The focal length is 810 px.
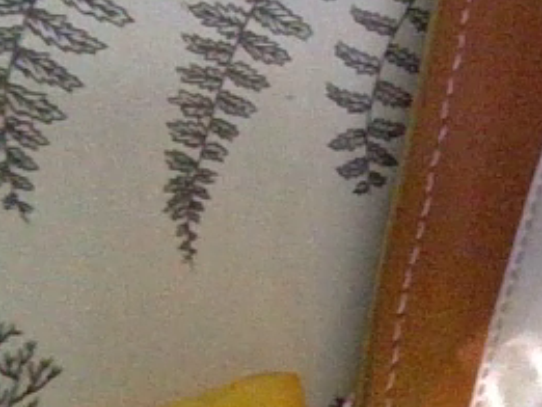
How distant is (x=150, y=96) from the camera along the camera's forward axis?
93 mm

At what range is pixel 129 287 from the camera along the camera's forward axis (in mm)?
94

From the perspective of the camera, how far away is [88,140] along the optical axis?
92 millimetres

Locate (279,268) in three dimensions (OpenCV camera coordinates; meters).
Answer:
(0.001, 0.008, 0.099)

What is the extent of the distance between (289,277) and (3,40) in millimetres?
41

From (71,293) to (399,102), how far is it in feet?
0.144

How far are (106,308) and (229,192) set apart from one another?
18mm

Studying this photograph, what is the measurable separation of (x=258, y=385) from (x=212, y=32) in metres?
0.040

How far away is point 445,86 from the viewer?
0.098m

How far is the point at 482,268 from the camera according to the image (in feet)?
0.334

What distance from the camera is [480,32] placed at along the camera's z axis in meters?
0.099

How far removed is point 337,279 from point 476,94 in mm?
29

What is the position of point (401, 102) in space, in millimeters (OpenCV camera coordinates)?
(17, -13, 102)

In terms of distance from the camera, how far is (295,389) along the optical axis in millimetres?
95

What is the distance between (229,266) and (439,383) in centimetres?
3.0

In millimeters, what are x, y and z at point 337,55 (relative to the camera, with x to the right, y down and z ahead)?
(8, -18, 99)

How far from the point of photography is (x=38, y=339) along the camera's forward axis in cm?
9.2

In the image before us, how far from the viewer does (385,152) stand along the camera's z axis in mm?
102
